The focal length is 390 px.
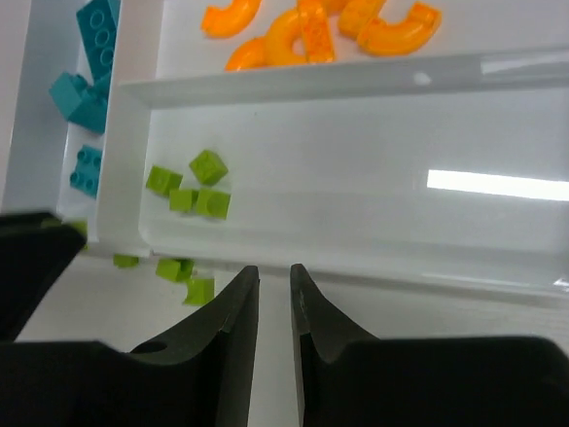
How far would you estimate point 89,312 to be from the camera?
27.8cm

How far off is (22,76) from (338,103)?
0.725ft

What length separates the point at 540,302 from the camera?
176 millimetres

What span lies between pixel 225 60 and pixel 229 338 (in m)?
0.215

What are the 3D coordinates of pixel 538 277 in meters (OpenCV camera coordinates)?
(0.118, 0.030, 0.176)

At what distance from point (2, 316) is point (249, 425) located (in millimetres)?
145

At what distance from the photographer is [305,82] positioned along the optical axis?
0.214 m

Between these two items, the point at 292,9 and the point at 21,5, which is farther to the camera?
the point at 21,5

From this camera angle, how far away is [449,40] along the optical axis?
0.662 ft

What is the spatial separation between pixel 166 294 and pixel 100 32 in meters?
0.188

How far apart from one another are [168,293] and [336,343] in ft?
0.662

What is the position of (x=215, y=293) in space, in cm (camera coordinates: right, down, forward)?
(-4.4, 5.0, 24.2)

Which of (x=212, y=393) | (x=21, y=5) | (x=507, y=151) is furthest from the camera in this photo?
(x=21, y=5)

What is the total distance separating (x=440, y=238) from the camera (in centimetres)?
19.3

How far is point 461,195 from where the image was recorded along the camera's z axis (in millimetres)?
191

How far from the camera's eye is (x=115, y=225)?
0.243 m

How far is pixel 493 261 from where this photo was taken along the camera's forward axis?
7.20 inches

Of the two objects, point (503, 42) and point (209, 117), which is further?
point (209, 117)

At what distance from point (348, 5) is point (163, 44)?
0.134 meters

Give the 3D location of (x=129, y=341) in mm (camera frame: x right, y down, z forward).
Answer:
(-107, 88, 262)

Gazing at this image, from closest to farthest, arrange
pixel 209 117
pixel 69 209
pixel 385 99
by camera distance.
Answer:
pixel 385 99 < pixel 209 117 < pixel 69 209

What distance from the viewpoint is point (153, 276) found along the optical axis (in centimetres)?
26.0

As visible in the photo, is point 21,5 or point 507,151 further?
point 21,5
